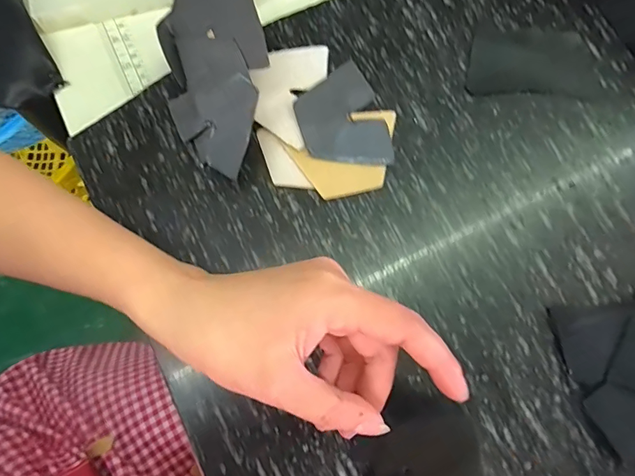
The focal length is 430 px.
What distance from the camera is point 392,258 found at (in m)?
0.285

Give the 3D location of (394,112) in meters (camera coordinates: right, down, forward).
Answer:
(0.055, -0.090, 0.311)

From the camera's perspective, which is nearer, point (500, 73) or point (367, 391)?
point (367, 391)

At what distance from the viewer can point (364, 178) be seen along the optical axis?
297 millimetres

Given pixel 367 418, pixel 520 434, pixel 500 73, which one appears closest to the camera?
pixel 367 418

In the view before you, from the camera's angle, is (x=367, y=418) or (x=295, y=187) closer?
(x=367, y=418)

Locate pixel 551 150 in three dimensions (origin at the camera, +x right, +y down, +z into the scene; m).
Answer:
(0.165, -0.061, 0.306)

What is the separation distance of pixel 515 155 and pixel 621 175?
0.074 metres

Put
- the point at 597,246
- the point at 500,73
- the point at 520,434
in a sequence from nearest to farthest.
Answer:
1. the point at 520,434
2. the point at 597,246
3. the point at 500,73

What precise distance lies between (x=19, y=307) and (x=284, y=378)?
110.4 cm

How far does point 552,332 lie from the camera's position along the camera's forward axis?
27.4 centimetres

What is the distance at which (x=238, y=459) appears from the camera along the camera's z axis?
0.837 feet

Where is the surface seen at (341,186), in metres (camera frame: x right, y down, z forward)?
(0.017, -0.035, 0.295)

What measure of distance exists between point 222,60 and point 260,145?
0.059 meters

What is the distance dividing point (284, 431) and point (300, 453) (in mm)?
16

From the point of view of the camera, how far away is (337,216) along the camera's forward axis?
0.293 metres

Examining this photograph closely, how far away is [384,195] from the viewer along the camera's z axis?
29.7cm

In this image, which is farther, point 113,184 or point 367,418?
point 113,184

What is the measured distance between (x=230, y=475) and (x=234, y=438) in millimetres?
21

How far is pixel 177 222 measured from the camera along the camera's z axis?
29.0 centimetres

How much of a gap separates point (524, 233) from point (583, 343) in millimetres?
77

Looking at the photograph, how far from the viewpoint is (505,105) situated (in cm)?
31.5

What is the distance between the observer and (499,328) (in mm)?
275
